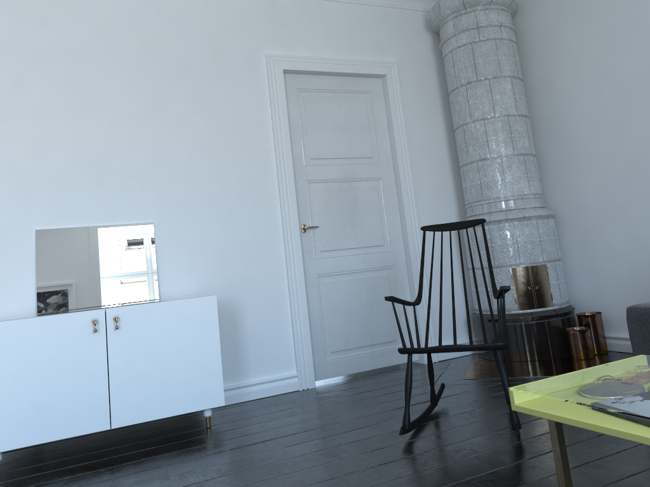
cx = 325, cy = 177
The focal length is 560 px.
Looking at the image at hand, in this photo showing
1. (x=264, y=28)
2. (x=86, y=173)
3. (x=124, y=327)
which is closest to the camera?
(x=124, y=327)

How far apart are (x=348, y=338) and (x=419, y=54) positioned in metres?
2.48

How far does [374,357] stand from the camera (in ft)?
13.9

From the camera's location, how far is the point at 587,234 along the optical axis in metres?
4.20

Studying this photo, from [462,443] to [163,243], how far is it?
2.22 metres

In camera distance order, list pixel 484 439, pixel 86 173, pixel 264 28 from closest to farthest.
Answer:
pixel 484 439 → pixel 86 173 → pixel 264 28

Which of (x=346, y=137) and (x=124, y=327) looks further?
(x=346, y=137)

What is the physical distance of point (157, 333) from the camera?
307 cm

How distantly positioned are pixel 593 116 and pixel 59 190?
3.74m

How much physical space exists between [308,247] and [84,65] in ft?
6.58

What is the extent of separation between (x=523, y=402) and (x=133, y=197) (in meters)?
2.80

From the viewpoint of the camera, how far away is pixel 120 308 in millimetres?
3017

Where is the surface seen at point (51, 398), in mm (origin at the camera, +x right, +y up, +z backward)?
(-1374, -1113, -2805)

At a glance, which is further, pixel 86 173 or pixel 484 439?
pixel 86 173

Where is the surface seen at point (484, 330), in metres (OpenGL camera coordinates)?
(0.85, -0.82, -2.97)

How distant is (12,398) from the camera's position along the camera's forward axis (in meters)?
2.74

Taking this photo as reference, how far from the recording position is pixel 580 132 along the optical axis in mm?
4224

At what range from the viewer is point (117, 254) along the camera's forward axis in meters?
3.56

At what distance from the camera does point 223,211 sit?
392 cm

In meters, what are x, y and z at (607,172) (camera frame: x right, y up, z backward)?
(2.03, 0.03, -4.03)

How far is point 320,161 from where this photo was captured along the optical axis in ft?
14.4

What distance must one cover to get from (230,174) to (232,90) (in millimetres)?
632

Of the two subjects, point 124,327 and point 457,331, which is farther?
point 457,331
